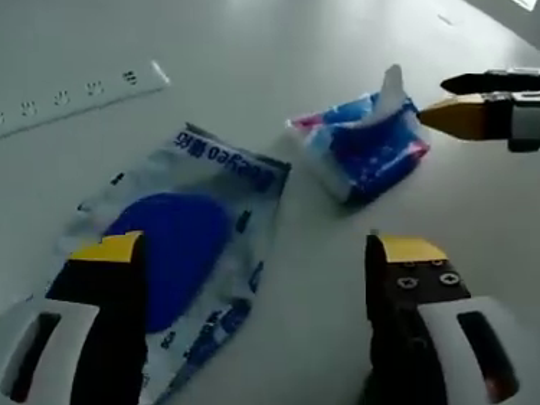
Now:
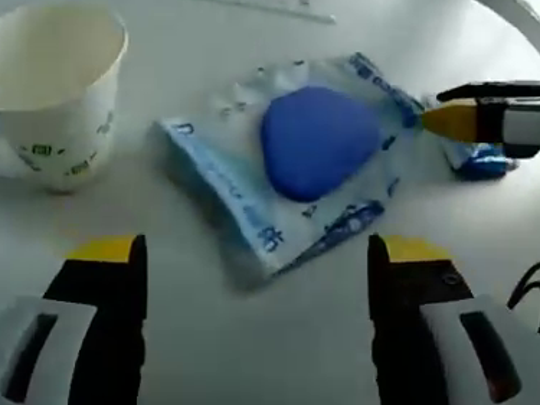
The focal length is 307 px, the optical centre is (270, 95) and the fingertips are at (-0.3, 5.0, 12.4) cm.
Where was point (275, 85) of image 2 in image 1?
[98, 218]
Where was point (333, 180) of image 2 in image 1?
[186, 296]
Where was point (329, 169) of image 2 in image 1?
[180, 284]
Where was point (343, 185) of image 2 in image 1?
[198, 297]
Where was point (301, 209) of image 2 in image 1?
[159, 340]
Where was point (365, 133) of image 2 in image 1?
[212, 225]
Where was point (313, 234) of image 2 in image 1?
[172, 366]
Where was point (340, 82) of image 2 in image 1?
[171, 178]
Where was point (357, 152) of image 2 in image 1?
[208, 250]
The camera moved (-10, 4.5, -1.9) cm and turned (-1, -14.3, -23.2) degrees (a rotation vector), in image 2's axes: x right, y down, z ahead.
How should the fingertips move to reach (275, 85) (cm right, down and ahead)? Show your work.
In image 1: (98, 218)
Lens distortion: too large to triangulate
Depth by eye ≈ 22.9 cm
Right of the camera = (x − centre x) × depth / focal length = (275 − 270) × 22.9 / 307 = 0.4 cm
Down from the camera = (y − centre y) × depth / focal length = (85 − 95) × 22.9 / 307 = -0.7 cm
From the fingertips = (right, down, depth) − fingertips = (0.4, -0.7, 22.9) − (-0.3, 5.0, 12.4) = (0.7, -5.7, 10.5) cm
Would the fingertips close on that exact spot? no
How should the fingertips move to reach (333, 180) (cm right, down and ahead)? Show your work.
In image 1: (186, 296)
Lens distortion: too large to triangulate
Depth by eye ≈ 18.8 cm
Right of the camera ≈ 4.0 cm
Down from the camera ≈ 5.5 cm
From the fingertips = (right, down, depth) − fingertips = (4.0, 5.5, 18.8) − (-0.3, 5.0, 12.4) = (4.3, 0.5, 6.4) cm
Would the fingertips close on that exact spot? no
